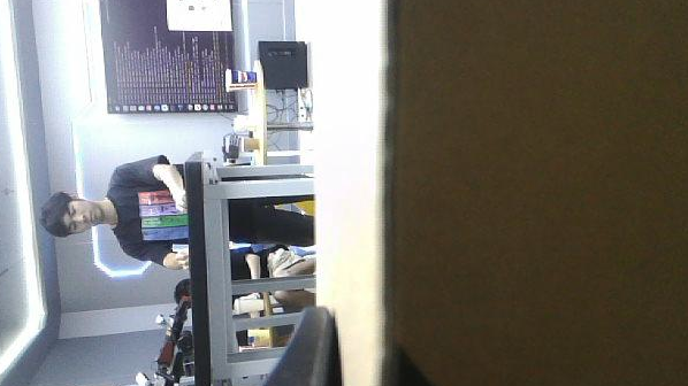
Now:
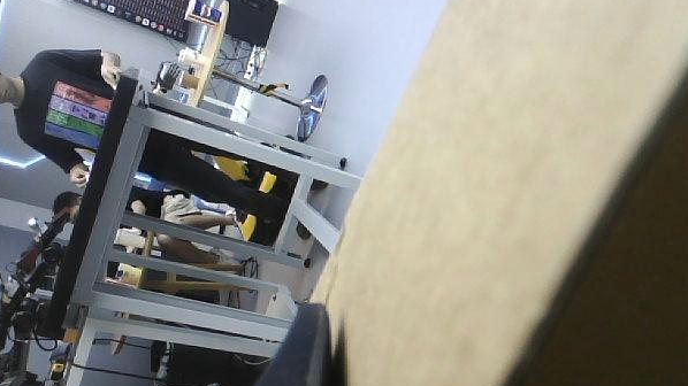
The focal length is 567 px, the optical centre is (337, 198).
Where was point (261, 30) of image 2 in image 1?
[299, 72]
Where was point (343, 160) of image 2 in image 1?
hidden
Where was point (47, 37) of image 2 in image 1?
[119, 153]
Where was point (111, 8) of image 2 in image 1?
[164, 107]
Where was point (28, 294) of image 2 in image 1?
[175, 385]
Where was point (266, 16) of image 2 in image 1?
[299, 58]
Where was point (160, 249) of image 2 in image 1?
[280, 305]
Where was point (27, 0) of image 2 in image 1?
[93, 129]
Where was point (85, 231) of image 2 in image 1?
[203, 311]
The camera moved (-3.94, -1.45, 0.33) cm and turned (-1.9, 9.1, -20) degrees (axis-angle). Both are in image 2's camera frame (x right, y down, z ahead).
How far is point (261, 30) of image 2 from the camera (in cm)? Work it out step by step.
In image 1: (299, 72)
Lens distortion: small
With the camera's turn undone = (299, 72) rotated by (1.9, -9.1, 20) degrees = (258, 29)
Shift in x = 258 - 261 = -3 px, too small to triangulate
Estimated depth ~ 545.9 cm
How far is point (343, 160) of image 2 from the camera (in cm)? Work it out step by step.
In image 1: hidden, so can't triangulate
Estimated depth ~ 308.8 cm
